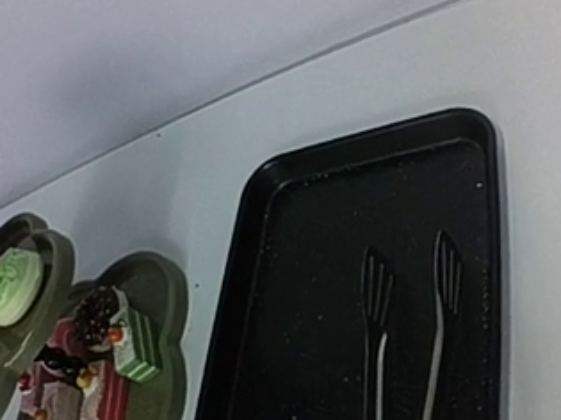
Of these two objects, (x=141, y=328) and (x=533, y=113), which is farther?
(x=141, y=328)

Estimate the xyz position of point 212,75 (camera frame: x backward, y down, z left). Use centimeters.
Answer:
(-73.3, -16.4, 8.2)

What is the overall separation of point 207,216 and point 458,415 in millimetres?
347

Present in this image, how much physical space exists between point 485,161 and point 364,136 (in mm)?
109

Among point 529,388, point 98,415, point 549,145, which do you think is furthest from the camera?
point 98,415

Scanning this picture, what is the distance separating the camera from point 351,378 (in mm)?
431

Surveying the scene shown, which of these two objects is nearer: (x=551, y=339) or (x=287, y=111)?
(x=551, y=339)

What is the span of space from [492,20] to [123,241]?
1.532 ft

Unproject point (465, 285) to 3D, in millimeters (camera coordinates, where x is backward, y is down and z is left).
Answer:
(-418, 52, -131)

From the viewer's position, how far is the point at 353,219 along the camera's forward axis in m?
0.51

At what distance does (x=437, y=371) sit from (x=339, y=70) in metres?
0.37

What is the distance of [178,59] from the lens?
71.6 centimetres

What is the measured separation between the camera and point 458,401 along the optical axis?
1.225 feet

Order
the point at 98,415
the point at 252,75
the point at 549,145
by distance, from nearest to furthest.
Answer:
1. the point at 549,145
2. the point at 98,415
3. the point at 252,75

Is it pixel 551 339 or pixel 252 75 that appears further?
pixel 252 75

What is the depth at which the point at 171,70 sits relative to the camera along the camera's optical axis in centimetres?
73.3

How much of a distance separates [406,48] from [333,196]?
17.6 centimetres

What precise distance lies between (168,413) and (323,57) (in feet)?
1.32

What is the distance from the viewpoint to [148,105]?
78.3 cm

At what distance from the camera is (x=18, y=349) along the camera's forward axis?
1.416 feet

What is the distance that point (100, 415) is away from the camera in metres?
0.52

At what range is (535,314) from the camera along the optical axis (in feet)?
1.23

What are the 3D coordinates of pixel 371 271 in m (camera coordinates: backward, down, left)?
(-0.432, 0.044, -0.065)
